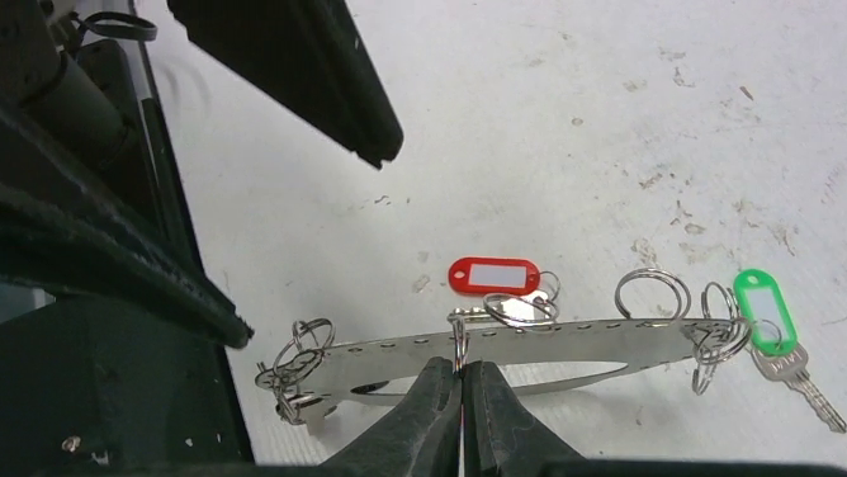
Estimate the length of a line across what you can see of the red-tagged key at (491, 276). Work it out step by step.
Physical size ≈ 4.8 cm
Edges: (449, 276), (539, 276)
Size in the image = 539 - 449 = 90 px
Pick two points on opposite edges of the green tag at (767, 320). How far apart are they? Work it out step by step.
Physical size ≈ 4.7 cm
Edges: (749, 269), (780, 354)
Size in the image = √((780 - 749)² + (354 - 269)²) = 90 px
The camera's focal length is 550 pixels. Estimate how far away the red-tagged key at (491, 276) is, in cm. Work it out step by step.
Depth = focal length × physical size / size in the image = 550 × 4.8 / 90 = 29.3 cm
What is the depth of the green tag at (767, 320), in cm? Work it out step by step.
Depth = focal length × physical size / size in the image = 550 × 4.7 / 90 = 28.7 cm
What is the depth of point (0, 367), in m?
0.29
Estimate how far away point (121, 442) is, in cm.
26.9
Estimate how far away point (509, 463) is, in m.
0.08
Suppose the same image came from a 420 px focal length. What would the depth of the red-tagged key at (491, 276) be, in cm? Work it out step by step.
Depth = focal length × physical size / size in the image = 420 × 4.8 / 90 = 22.4 cm
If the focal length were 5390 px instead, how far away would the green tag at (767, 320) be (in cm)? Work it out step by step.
Depth = focal length × physical size / size in the image = 5390 × 4.7 / 90 = 281.5 cm
